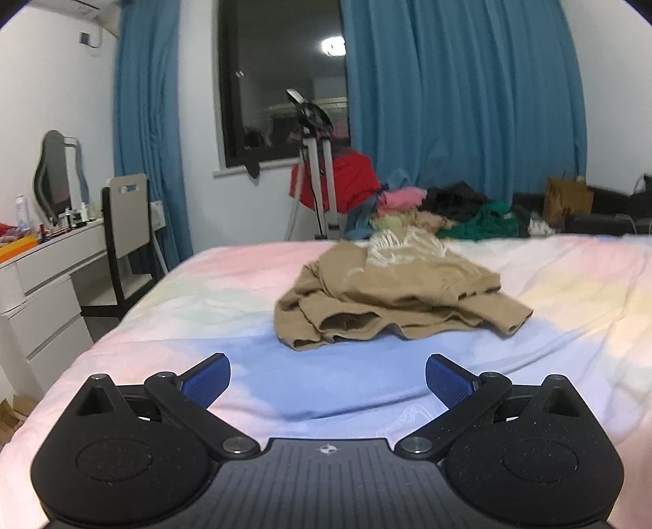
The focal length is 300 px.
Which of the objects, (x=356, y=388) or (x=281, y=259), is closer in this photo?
(x=356, y=388)

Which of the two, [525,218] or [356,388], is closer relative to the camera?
[356,388]

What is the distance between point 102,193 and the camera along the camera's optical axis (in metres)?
0.97

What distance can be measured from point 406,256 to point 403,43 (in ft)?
5.21

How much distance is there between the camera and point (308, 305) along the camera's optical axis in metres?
0.43

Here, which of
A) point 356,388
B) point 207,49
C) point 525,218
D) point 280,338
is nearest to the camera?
point 356,388

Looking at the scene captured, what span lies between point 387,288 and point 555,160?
2.04 metres

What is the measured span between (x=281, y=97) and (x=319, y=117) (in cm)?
74.2

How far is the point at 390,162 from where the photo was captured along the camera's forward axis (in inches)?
62.89

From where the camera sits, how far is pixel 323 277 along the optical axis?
47.7 centimetres

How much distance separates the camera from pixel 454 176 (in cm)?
165.4

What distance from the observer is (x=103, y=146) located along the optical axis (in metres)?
1.46

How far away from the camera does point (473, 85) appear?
141.2cm

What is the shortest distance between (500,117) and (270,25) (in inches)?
62.84

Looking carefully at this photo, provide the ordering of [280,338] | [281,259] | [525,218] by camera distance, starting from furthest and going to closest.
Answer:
[525,218] > [281,259] > [280,338]

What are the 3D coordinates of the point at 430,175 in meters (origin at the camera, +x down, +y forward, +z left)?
(-0.616, 1.652, -0.603)

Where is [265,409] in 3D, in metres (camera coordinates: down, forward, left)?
(0.121, 0.263, 0.058)

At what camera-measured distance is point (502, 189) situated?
164.1 centimetres

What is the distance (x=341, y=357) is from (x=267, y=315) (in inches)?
5.75

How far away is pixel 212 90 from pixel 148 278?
1.22 m

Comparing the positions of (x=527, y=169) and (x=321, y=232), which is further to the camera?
(x=527, y=169)

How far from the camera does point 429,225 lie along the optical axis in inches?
51.71

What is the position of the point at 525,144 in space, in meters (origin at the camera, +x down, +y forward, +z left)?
(-0.873, 1.513, -1.266)
